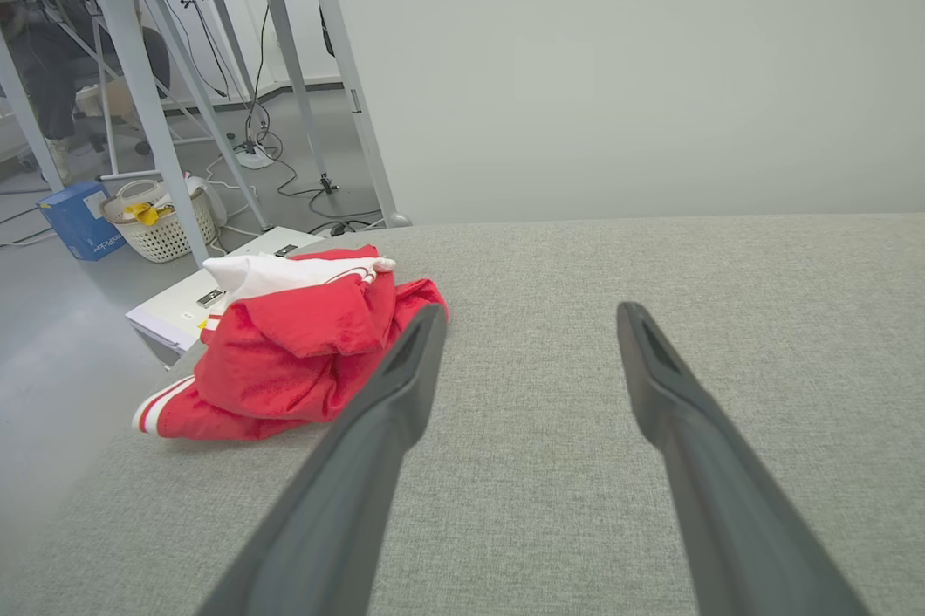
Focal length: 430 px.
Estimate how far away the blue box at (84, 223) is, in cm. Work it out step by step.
True span ≈ 19.6 cm
Opposite edges: (67, 188), (101, 256)
Span in pixels = √((101 - 67)² + (256 - 188)²) = 76 px
Depth = focal length · true span / span in pixels = 430 · 19.6 / 76 = 110.9 cm
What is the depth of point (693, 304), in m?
0.303
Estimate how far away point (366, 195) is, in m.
1.361
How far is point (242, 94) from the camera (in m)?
2.151
